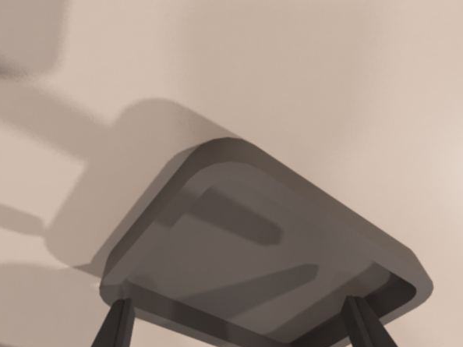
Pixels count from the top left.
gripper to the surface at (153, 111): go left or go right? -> left
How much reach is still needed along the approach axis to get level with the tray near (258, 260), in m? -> 0.015 m
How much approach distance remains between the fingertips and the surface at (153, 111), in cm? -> 1.7 cm
